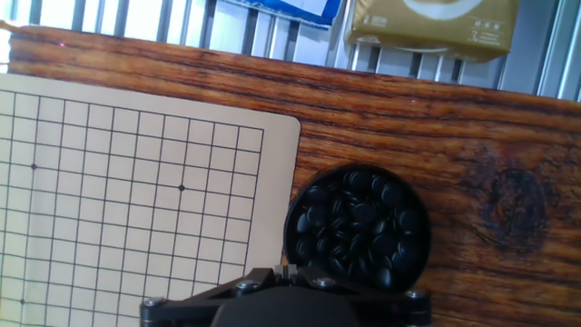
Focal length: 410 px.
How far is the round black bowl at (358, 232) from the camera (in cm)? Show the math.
True span ≈ 12.5 cm
Opposite edges: (293, 203), (430, 243)
Span in the image = sqrt((430 - 293)^2 + (243 - 203)^2) = 143 px
Depth = focal length * true span / span in the image = 410 * 12.5 / 143 = 35.8 cm
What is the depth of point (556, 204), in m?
0.401
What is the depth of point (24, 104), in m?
0.388
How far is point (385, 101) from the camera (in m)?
0.391
